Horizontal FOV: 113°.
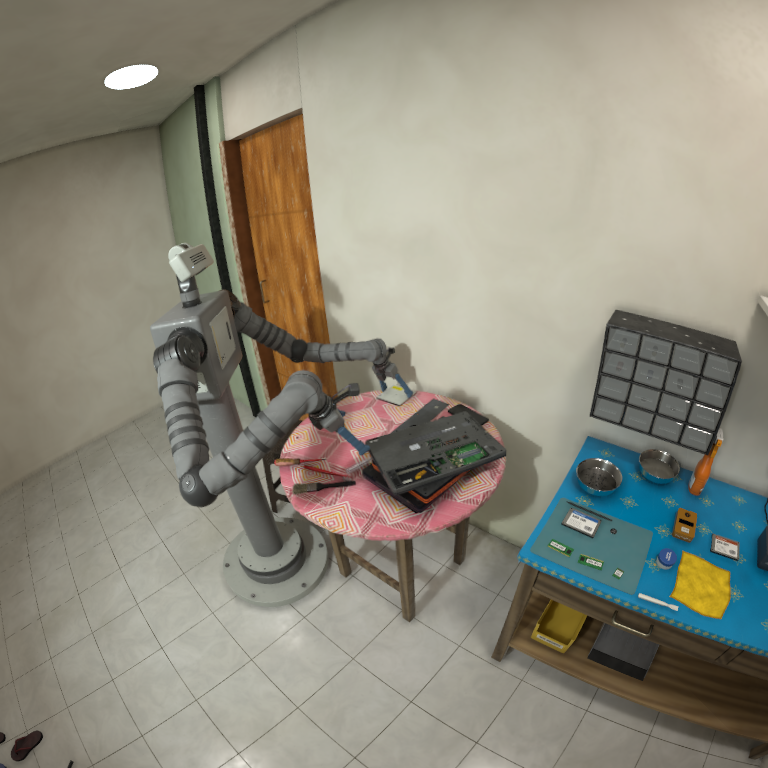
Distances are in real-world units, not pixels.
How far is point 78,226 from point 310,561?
9.767ft

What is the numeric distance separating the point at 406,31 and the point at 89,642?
9.743 feet

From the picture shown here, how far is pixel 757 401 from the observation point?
782 millimetres

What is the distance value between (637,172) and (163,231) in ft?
11.062

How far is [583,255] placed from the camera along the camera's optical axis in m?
1.029

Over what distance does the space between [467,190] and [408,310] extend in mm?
569

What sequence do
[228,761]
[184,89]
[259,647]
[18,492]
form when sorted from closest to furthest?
[228,761] → [259,647] → [184,89] → [18,492]

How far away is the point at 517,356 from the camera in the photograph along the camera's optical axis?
1341 mm

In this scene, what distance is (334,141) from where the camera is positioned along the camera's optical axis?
57.19 inches

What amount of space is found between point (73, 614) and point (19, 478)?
178.7 cm

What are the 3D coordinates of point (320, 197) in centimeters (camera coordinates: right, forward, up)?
(-29.5, 165.2, 86.7)

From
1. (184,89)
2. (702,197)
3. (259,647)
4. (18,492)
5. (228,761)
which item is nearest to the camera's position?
(702,197)

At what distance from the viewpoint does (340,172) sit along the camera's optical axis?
1511mm

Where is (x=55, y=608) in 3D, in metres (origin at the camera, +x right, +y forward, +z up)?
(-1.799, 1.332, -1.230)

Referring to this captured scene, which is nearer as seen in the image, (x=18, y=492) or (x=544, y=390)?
(x=544, y=390)

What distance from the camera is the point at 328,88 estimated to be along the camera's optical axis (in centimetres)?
133.4

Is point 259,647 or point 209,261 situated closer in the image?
point 209,261

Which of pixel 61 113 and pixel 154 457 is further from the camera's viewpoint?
pixel 154 457

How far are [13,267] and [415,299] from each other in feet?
9.835

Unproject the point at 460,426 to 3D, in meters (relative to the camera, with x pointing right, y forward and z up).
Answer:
(0.253, 1.268, -0.141)

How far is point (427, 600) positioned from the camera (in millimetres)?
1523

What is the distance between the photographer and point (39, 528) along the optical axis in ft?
6.005

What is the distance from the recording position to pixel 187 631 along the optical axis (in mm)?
1369
